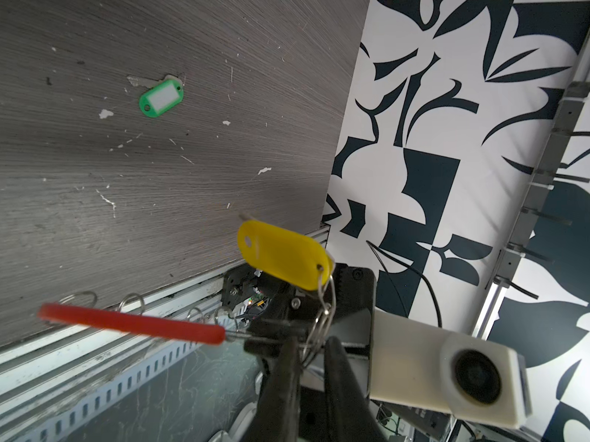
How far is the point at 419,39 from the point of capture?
572 millimetres

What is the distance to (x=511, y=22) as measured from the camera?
1.568 ft

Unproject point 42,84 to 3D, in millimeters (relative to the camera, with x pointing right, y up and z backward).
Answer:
(-188, 96, -194)

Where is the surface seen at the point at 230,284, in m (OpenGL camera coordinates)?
(-0.109, -0.101, -0.437)

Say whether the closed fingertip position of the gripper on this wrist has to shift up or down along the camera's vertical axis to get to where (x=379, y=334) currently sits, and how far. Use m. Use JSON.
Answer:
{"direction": "down", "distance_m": 0.023}

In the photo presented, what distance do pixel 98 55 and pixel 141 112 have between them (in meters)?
0.050

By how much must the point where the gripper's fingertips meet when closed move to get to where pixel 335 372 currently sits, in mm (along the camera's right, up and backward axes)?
(7, 5, 22)

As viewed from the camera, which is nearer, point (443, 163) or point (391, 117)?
point (443, 163)

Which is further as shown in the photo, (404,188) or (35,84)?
(404,188)

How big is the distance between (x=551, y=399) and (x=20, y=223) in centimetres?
91.9

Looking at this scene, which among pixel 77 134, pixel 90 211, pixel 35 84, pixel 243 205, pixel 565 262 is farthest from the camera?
pixel 565 262

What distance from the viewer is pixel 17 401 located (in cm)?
24.9

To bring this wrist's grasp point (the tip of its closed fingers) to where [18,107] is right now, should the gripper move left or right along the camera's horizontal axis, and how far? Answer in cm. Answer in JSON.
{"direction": "left", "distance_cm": 20.4}

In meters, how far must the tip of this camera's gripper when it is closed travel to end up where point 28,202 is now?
0.253

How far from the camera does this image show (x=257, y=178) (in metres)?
0.426

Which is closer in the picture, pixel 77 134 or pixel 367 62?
pixel 77 134

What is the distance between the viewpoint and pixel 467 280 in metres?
0.582

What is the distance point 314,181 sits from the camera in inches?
23.61

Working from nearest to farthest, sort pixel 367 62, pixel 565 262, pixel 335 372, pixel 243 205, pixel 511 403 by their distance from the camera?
pixel 335 372 → pixel 511 403 → pixel 243 205 → pixel 565 262 → pixel 367 62

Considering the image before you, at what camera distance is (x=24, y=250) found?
0.218m

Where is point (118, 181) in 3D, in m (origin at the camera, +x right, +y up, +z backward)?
(-0.175, 0.038, -0.256)

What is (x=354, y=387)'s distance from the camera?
0.069 metres

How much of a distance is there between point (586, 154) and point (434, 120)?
287 millimetres

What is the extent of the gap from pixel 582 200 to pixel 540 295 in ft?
0.667

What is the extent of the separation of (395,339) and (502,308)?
1.924ft

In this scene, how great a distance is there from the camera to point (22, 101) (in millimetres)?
190

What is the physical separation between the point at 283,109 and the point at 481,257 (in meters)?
0.546
